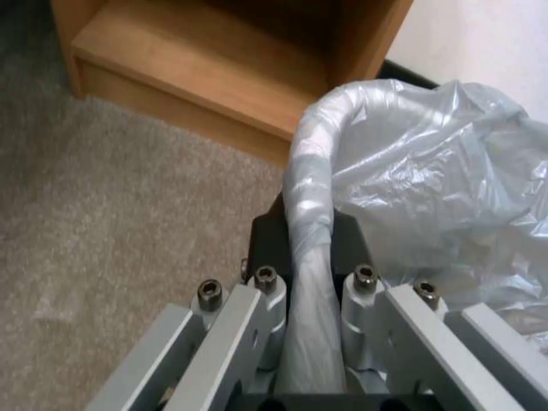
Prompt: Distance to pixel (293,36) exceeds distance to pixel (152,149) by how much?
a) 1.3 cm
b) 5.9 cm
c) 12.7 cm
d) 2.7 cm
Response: c) 12.7 cm

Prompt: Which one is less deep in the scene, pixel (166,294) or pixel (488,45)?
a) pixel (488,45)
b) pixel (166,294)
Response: b) pixel (166,294)

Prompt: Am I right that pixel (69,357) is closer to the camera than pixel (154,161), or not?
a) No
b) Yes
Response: b) Yes

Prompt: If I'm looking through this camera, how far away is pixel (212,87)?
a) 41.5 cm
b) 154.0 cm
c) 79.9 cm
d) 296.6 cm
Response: a) 41.5 cm

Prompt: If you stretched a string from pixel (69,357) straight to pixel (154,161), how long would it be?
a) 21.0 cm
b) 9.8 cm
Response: a) 21.0 cm

